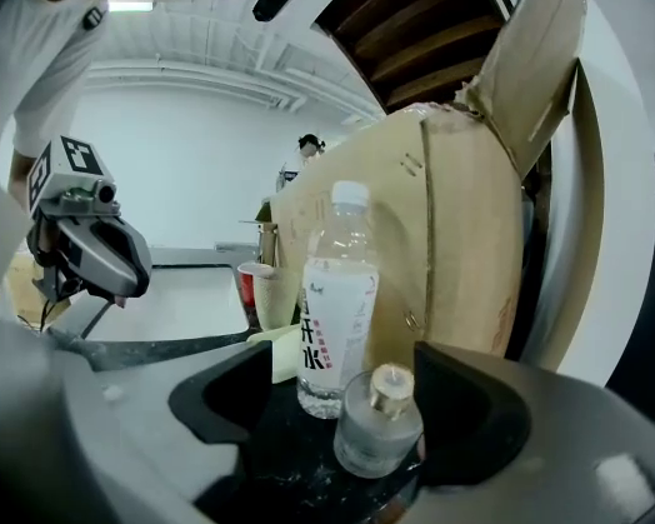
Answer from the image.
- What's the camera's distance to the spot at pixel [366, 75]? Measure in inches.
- 48.5 inches.
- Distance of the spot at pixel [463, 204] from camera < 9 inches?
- Yes.
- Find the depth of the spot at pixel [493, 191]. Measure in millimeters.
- 118 millimeters.
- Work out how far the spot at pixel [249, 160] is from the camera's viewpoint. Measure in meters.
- 2.176 meters.
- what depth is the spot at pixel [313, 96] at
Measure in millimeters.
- 1944 millimeters.
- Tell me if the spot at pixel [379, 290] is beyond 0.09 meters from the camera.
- Yes.
